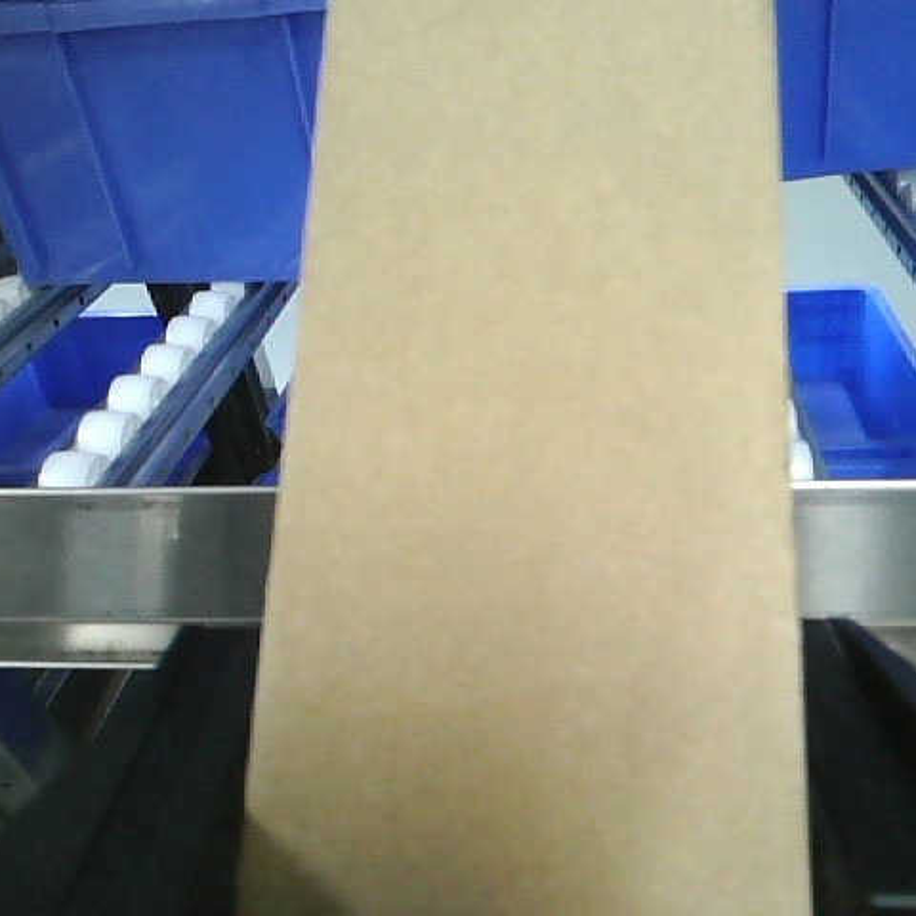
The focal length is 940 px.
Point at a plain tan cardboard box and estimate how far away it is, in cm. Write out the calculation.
Position in the image: (535, 478)
Opposite edges: (285, 458), (787, 458)
Size in the image = 787 - 285 = 502 px
Actual size ≈ 4.6 cm
Distance from the camera = focal length * actual size / size in the image = 940 * 4.6 / 502 = 8.6 cm
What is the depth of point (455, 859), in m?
0.08
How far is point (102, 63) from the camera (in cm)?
54.9
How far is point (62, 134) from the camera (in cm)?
57.8
